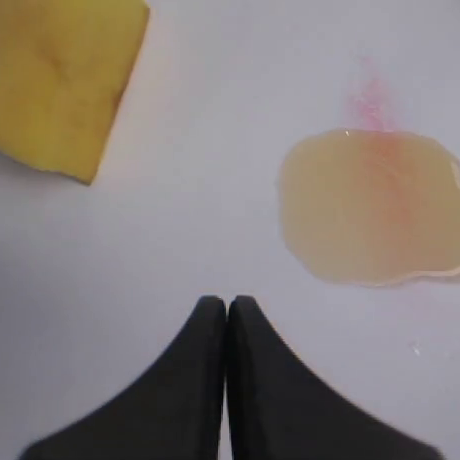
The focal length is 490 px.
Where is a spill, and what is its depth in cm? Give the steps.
Pixel: (379, 207)
Endpoints: (305, 140), (456, 279)
Size in pixels = √((456 - 305)² + (279 - 140)²) = 205 px
Real size ≈ 10.6 cm
Distance = focal length · real size / size in pixels = 490 · 10.6 / 205 = 25.3 cm
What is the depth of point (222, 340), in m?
0.097
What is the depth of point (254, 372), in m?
0.081
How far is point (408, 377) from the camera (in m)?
0.258
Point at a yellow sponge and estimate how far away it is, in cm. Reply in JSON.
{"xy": [26, 75], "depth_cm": 22.7}
